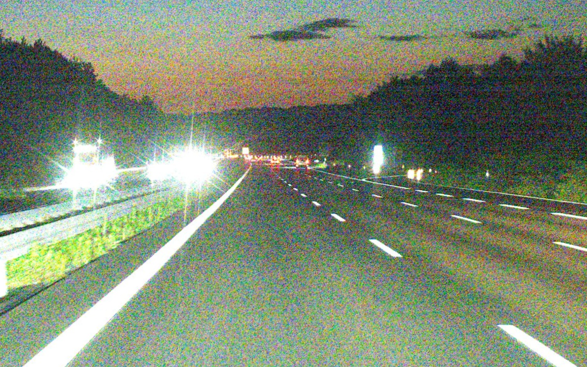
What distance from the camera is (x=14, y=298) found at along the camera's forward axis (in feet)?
65.1

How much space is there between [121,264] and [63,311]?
25.2 feet

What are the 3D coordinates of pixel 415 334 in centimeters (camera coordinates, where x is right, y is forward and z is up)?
(111, 1500, -137)

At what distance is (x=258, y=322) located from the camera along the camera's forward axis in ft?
52.6

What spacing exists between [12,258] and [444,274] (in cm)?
686

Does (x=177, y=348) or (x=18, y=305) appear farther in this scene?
(x=18, y=305)

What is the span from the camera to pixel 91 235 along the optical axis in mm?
27005

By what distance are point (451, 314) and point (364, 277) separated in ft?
17.4

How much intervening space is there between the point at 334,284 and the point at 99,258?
230 inches

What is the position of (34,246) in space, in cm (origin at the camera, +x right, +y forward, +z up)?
(-329, 2081, -79)

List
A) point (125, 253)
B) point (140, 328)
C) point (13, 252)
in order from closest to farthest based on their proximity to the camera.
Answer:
point (140, 328) < point (13, 252) < point (125, 253)

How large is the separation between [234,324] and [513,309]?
142 inches

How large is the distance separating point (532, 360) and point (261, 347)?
2268 millimetres

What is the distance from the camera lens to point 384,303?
18285 mm

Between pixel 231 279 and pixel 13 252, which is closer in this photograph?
pixel 13 252

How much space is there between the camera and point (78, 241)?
1018 inches

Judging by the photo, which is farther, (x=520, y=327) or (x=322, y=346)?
(x=520, y=327)

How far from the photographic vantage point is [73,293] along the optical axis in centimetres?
1908

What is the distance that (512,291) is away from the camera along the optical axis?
66.7 feet

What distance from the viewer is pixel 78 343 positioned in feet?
45.9

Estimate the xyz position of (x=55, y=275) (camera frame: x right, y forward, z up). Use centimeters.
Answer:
(-314, 2167, -121)

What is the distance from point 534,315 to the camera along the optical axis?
17043mm

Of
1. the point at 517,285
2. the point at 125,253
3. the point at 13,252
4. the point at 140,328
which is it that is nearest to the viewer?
the point at 140,328
